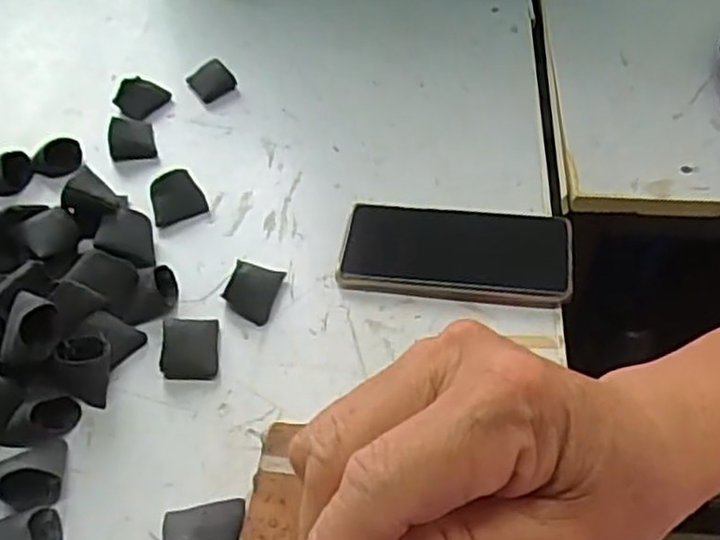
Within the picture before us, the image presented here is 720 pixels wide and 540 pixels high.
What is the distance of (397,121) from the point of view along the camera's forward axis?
642 millimetres

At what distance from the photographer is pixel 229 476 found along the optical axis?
0.431 meters

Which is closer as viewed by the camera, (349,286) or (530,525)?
(530,525)

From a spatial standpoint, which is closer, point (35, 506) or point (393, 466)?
point (393, 466)

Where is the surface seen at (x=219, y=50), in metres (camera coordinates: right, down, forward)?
(-0.133, -0.208, 0.701)

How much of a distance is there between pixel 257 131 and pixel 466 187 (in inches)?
7.65

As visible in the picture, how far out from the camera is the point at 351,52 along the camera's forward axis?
698 mm

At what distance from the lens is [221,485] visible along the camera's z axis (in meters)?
0.428

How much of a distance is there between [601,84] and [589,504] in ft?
1.793

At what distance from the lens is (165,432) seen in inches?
17.82

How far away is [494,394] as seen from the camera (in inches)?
6.30

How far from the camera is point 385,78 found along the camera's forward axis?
2.202 ft

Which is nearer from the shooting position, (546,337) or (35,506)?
(35,506)

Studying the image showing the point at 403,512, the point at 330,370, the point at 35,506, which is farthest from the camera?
the point at 330,370

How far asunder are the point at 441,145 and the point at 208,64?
0.232 m

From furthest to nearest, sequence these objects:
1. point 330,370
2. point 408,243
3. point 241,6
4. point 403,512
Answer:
1. point 241,6
2. point 408,243
3. point 330,370
4. point 403,512

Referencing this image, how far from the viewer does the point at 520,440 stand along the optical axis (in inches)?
6.25

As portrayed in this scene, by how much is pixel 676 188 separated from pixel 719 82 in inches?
5.48

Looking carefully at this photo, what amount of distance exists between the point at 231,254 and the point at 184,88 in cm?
21.3

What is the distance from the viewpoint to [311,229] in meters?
0.559

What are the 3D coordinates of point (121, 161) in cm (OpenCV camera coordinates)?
(-19.7, -9.1, 62.0)

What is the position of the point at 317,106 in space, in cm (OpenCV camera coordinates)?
(-3.7, -14.6, 65.6)

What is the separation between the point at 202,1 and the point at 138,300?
0.425m
